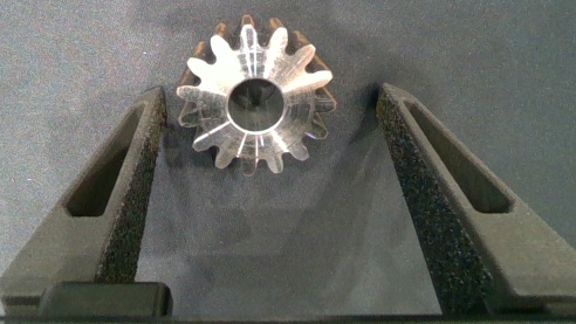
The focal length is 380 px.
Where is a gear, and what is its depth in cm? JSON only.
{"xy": [238, 117], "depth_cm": 11.1}
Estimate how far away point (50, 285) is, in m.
0.064
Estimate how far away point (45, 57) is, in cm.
11.9
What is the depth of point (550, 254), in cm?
6.6
